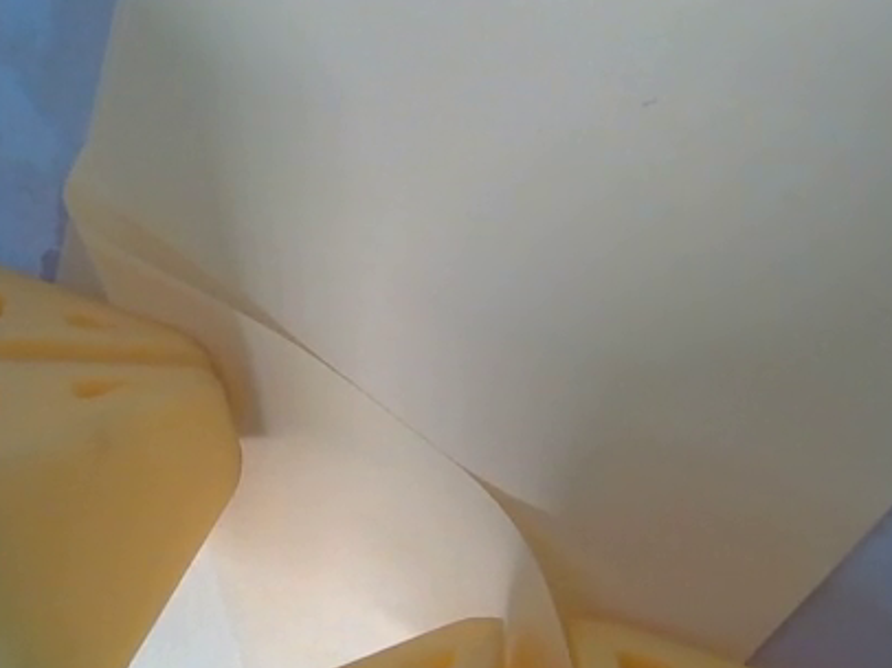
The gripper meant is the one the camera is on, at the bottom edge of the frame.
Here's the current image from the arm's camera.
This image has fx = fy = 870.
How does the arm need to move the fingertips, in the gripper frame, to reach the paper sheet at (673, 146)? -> right: 1.1 cm; up: 5.5 cm; forward: 0.1 cm
